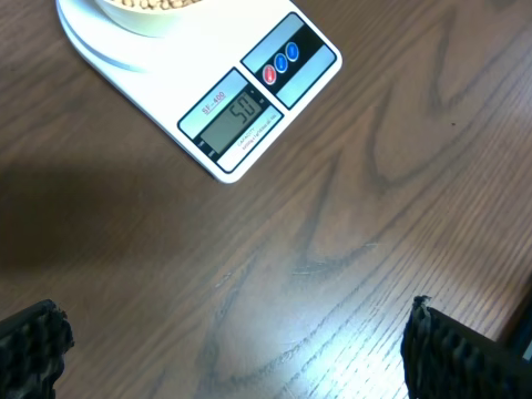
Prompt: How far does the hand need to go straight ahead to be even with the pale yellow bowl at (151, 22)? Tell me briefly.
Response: Roughly 7.5 inches ahead of the tips.

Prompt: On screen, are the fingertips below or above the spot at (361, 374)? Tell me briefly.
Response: In the 2D image, the fingertips are above the spot at (361, 374).

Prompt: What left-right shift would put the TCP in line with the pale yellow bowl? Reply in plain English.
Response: Roughly 2.2 inches to the left for the pale yellow bowl.

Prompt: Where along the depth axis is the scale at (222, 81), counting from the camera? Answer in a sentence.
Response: The scale sits about 11.0 inches away.

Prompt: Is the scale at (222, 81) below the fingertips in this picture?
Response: No.

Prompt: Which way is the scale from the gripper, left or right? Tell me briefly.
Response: Left!

